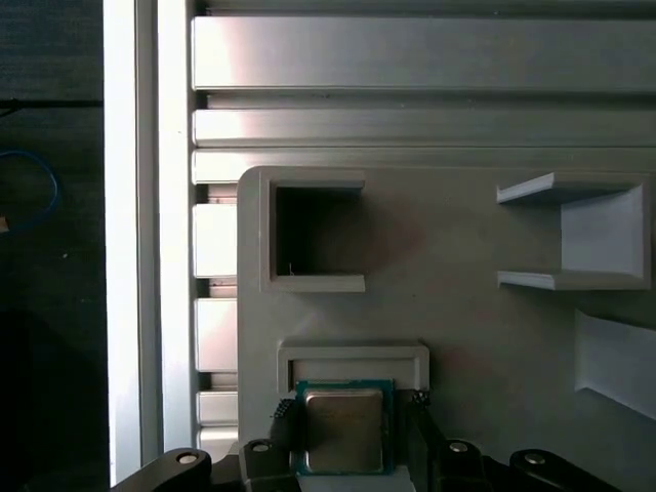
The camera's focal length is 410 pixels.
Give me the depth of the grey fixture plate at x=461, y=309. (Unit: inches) ~6.6 inches
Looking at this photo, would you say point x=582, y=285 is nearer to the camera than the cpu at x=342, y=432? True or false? true
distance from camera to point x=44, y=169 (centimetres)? ~100.9 centimetres
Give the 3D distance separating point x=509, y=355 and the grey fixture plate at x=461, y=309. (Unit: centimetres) ~2.8 centimetres
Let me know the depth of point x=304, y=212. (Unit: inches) ~6.5 inches
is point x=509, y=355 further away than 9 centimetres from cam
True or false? true
